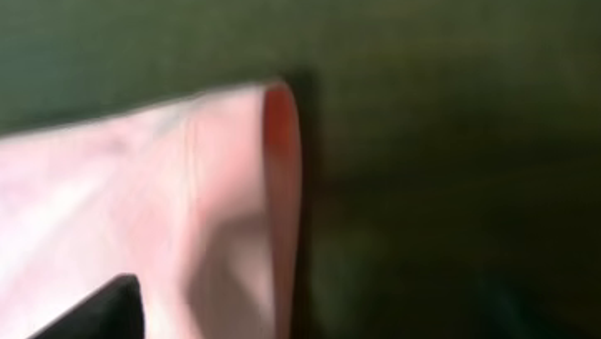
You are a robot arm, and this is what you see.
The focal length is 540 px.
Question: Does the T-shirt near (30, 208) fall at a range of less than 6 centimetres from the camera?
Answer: no

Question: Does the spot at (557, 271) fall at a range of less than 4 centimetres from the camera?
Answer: no

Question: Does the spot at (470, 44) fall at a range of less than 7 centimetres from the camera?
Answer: no

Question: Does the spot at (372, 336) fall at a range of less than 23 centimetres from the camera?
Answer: yes

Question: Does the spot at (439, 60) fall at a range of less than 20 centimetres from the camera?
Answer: yes

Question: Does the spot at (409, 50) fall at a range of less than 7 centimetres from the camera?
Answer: no

